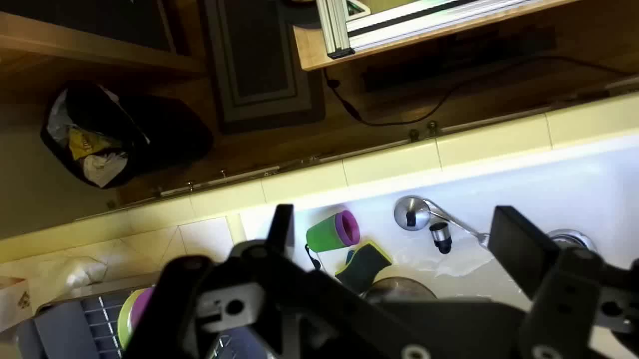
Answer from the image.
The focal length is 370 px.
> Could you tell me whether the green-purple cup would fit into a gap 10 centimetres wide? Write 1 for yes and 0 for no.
1
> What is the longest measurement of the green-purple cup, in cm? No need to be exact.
12 centimetres.
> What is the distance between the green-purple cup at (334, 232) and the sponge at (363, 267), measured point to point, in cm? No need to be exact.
12 centimetres.
